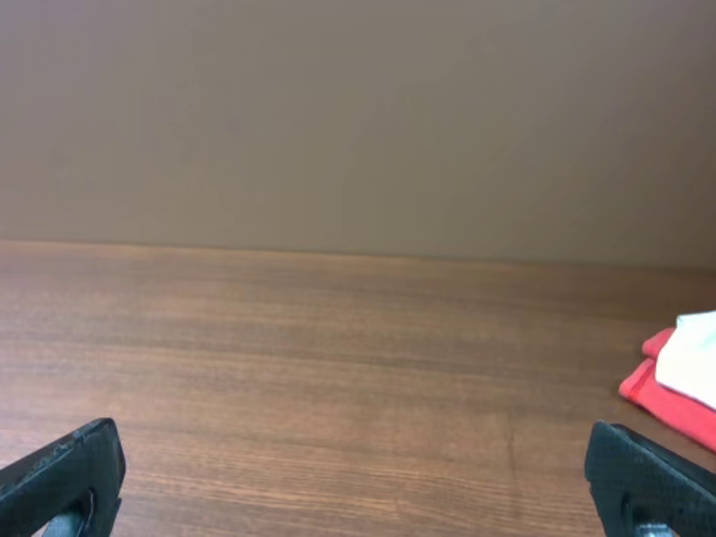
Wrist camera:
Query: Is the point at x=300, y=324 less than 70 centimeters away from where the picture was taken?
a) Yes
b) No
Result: a
